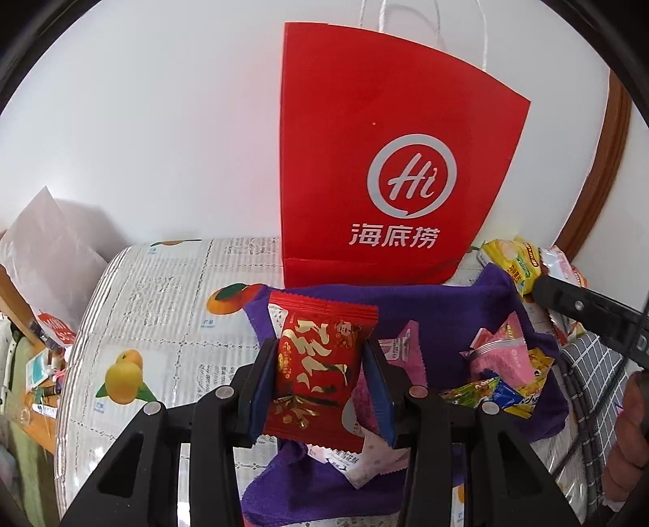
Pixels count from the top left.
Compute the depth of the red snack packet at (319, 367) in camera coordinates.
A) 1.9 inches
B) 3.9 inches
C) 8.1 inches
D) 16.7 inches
B) 3.9 inches
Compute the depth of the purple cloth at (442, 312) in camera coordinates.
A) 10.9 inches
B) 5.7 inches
A) 10.9 inches
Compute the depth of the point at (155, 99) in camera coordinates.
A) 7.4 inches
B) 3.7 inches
A) 7.4 inches
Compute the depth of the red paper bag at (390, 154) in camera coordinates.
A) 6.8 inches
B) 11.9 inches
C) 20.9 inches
A) 6.8 inches
